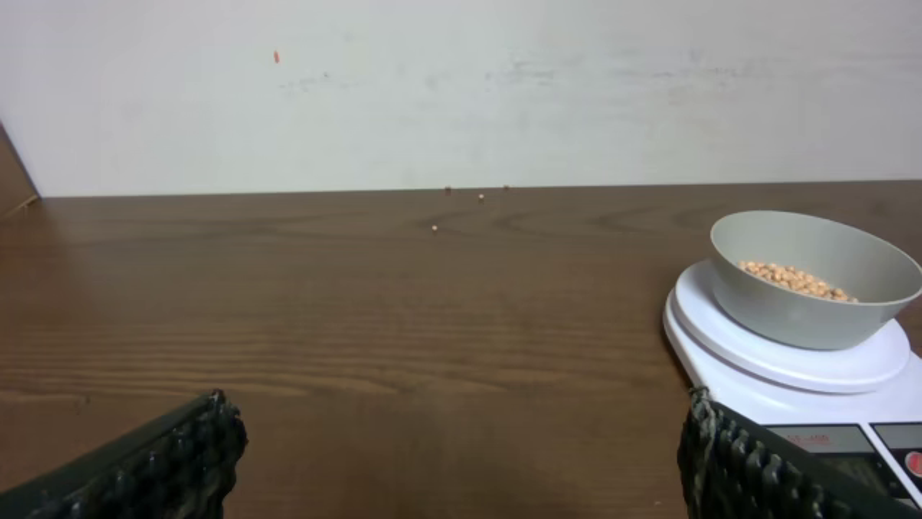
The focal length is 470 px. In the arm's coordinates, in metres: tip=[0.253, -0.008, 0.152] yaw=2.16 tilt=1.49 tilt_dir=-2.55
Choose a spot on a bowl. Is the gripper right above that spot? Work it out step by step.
Bowl: at (814, 281)
Spot straight below the gripper: below the image
Gap right in the image ≈ 0.253 m
Gap up in the image ≈ 0.220 m
Image right, in the arm's axes = (cos(yaw), sin(yaw)) = (cos(2.16), sin(2.16)) = (-0.556, 0.831)
Image up, in the arm's axes = (-sin(yaw), cos(yaw)) = (-0.831, -0.556)
Move = gap right × image right + gap up × image up = 0.253 × (-0.556, 0.831) + 0.220 × (-0.831, -0.556) = (-0.323, 0.088) m
Target = tip + move = (0.253, -0.008) + (-0.323, 0.088) = (-0.070, 0.080) m
Length of the move = √((-0.323)² + 0.088²) = 0.335 m
Lined up (within 0.02 m)? 0.335 ≥ 0.02, so no
